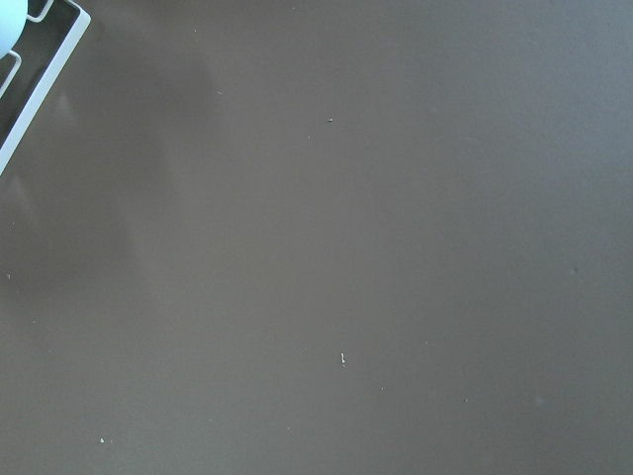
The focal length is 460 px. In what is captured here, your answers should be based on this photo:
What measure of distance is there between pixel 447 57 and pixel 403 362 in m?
0.247

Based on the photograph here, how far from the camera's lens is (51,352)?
1.215ft

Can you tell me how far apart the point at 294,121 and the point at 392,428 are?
0.261 metres

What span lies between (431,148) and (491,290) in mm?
124

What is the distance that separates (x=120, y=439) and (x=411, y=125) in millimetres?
346

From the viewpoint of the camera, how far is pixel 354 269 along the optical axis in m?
0.370

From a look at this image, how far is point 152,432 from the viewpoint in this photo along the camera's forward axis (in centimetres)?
37.3

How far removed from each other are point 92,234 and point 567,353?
1.297 ft

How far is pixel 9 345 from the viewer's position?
0.370 meters

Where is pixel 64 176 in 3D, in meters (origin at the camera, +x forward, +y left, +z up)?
(0.366, 0.201, 0.051)

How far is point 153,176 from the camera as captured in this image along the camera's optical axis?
0.367m

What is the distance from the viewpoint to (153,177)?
0.367 m

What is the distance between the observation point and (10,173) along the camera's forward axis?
1.200 feet

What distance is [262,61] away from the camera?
36.4 cm

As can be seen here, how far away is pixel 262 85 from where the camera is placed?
365mm

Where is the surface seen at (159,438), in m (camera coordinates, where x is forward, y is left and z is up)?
(0.373, 0.128, -0.161)

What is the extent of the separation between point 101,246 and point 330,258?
18.4cm

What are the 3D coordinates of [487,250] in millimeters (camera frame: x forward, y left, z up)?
(371, -137, -9)
